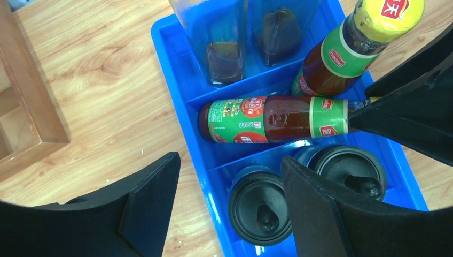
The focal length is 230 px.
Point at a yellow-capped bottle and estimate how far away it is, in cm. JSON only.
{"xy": [381, 20], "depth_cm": 12.8}
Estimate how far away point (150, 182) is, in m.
0.099
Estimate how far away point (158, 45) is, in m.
0.252
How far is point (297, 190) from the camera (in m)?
0.113
